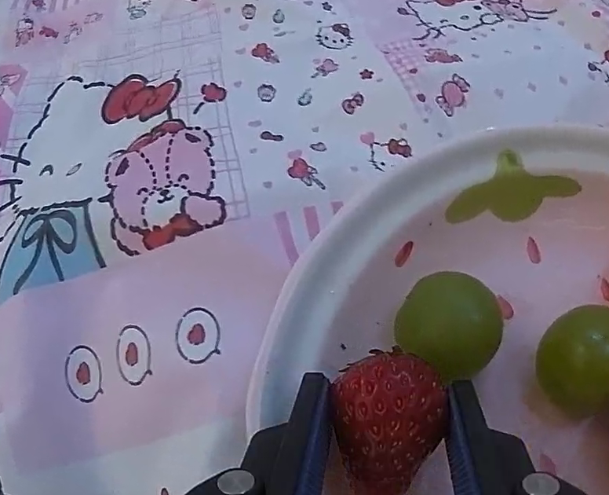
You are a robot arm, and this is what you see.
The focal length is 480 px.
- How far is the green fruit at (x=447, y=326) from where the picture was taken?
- 4.9in
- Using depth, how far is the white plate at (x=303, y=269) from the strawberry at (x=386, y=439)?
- 2.2in
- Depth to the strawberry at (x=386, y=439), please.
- 3.9in
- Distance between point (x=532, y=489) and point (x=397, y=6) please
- 9.0in
